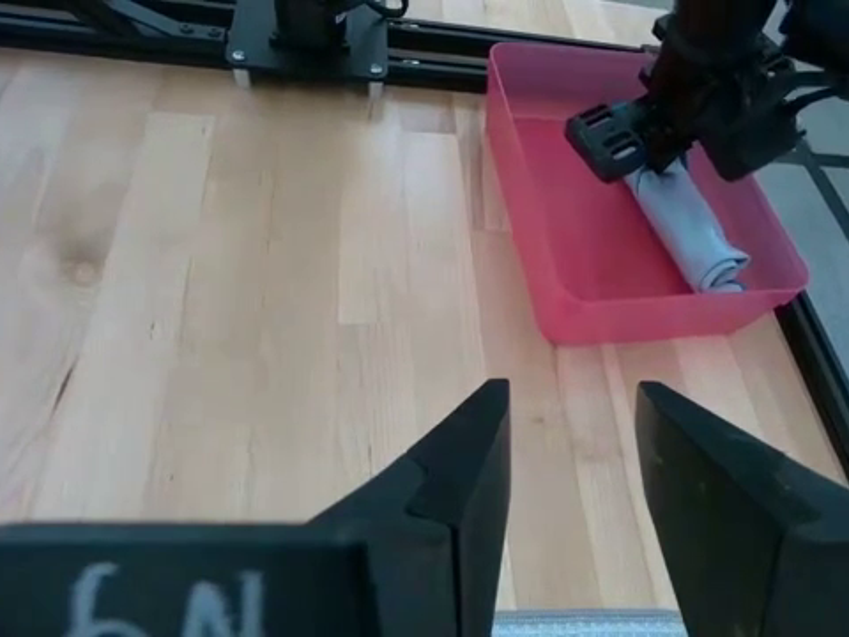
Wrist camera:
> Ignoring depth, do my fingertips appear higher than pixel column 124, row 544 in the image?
Yes.
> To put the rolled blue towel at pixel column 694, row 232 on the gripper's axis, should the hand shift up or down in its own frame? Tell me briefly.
Shift down.
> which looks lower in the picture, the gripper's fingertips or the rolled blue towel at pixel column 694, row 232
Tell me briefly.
In the picture, the gripper's fingertips appear lower than the rolled blue towel at pixel column 694, row 232.
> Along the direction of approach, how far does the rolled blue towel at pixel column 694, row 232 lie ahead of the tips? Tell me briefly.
Roughly 33.2 cm.
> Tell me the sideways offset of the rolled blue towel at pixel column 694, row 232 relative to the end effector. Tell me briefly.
Maybe 12.7 cm to the right.
